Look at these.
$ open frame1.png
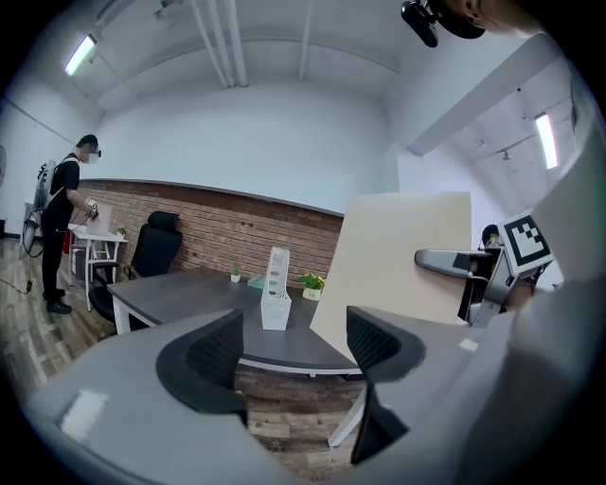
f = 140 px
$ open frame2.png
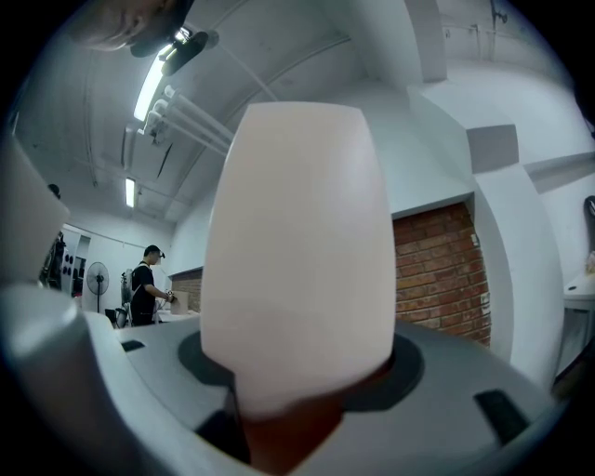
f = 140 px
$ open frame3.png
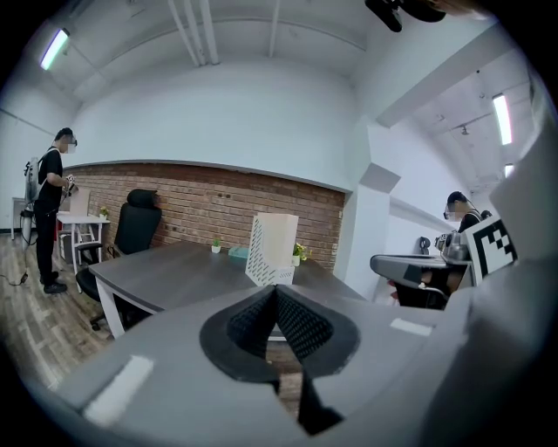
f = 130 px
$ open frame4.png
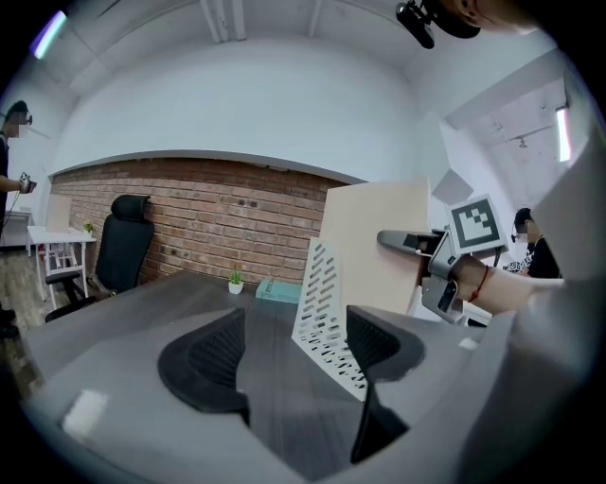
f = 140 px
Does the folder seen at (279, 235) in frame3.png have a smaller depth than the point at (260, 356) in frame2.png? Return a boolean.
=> False
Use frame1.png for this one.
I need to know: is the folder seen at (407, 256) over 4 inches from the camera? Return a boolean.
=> True
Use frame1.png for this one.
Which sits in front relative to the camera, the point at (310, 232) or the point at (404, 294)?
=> The point at (404, 294)
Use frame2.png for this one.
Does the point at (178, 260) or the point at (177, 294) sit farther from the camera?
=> The point at (178, 260)
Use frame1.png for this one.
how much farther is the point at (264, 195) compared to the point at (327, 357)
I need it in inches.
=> 26.3 inches
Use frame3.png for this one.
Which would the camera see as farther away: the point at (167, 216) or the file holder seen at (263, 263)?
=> The point at (167, 216)
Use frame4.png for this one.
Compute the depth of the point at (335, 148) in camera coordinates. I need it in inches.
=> 27.0 inches
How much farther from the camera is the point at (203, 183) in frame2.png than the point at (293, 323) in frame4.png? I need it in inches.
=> 77.5 inches
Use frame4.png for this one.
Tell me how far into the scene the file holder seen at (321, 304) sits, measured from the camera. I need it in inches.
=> 12.8 inches
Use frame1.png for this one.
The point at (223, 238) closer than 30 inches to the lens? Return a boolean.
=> False
